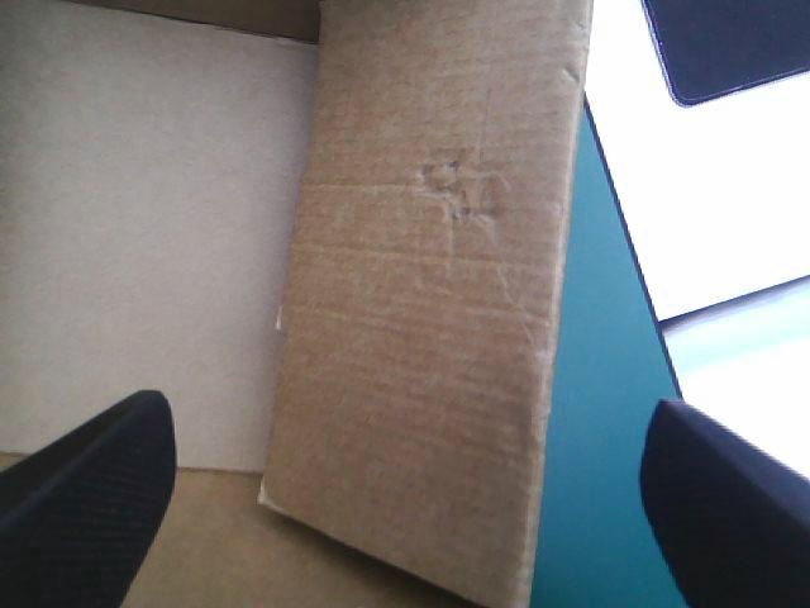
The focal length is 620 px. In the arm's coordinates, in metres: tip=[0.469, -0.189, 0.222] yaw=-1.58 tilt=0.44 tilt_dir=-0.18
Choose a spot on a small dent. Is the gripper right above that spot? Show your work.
Small dent: pixel (462, 190)
Spot straight below the gripper: (388, 395)
Gap right in the picture ≈ 0.020 m
Gap up in the picture ≈ 0.062 m
Picture right, in the arm's axes = (cos(yaw), sin(yaw)) = (cos(-1.58), sin(-1.58)) = (-0.009, -1.000)
Picture up, in the arm's axes = (-sin(yaw), cos(yaw)) = (1.000, -0.009)
Move = gap right · picture right + gap up · picture up = 0.020 · (-0.009, -1.000) + 0.062 · (1.000, -0.009) = (0.062, -0.021) m
New position = tip + move = (0.469, -0.189) + (0.062, -0.021) = (0.531, -0.210) m
Distance to move = √(0.062² + (-0.021)²) = 0.065 m
Lined up (within 0.02 m)? 0.065 ≥ 0.02, so no
